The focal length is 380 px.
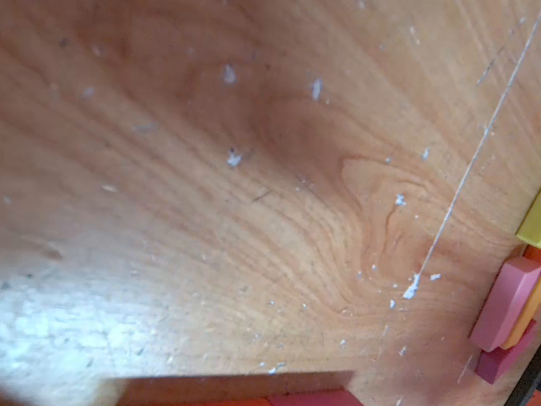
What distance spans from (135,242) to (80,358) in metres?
0.029

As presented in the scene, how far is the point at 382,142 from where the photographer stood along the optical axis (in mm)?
127

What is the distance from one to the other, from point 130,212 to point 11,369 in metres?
0.039

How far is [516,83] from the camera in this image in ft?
0.566

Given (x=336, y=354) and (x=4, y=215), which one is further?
(x=336, y=354)

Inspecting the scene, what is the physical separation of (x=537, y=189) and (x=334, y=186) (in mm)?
190

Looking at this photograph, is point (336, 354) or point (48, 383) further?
point (336, 354)

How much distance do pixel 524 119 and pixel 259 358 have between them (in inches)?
6.45

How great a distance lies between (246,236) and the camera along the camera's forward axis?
104 mm

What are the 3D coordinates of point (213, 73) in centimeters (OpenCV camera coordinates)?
(-1.2, -2.5, 8.1)

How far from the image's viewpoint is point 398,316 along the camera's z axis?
0.612 feet

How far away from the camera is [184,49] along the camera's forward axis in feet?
0.248

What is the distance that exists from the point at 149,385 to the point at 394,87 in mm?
108

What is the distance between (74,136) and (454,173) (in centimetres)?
15.1

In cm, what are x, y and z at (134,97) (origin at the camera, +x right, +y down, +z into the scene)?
(-2.6, -1.8, 7.2)

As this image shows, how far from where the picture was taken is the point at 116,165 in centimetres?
7.5

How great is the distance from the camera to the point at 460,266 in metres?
0.213

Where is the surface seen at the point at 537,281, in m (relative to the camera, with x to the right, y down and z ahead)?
(0.188, 0.053, 0.282)

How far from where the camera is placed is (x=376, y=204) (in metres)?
0.139

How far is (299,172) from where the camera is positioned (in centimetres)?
10.8

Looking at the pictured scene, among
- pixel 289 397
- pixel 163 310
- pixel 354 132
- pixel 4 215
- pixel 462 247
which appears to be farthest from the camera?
pixel 462 247

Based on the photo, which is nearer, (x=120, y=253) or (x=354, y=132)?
(x=120, y=253)

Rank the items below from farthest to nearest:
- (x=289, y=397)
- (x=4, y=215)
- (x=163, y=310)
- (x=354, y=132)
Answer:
(x=289, y=397) > (x=354, y=132) > (x=163, y=310) > (x=4, y=215)
